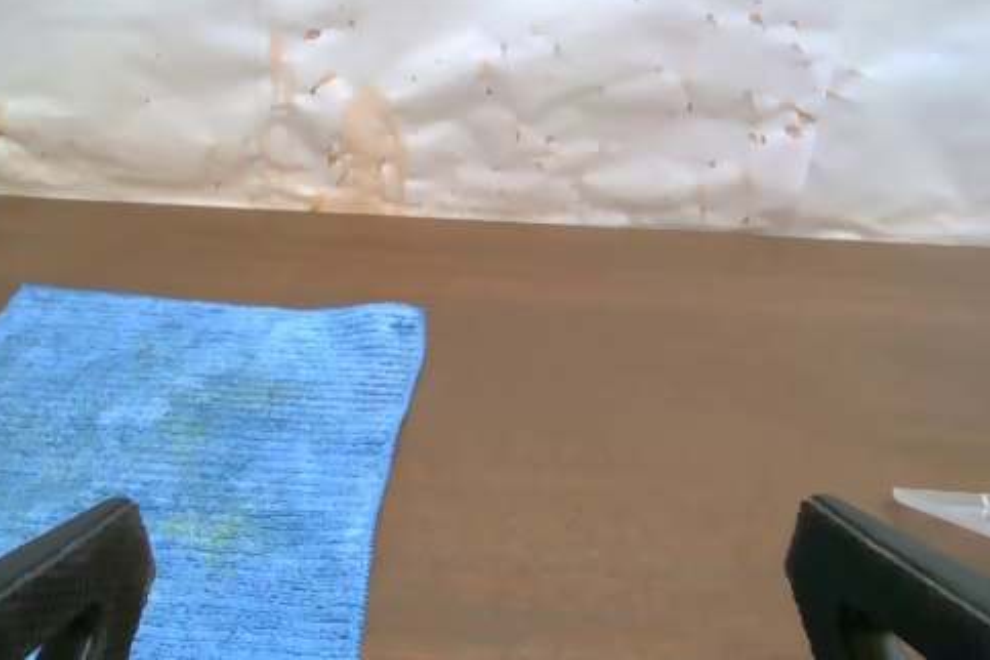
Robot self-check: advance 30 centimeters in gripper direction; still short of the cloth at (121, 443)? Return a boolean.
False
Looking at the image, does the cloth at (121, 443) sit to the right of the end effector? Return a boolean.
False
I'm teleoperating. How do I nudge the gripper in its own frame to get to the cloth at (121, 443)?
18.5 centimeters to the left; 14.9 centimeters down; 19.0 centimeters forward
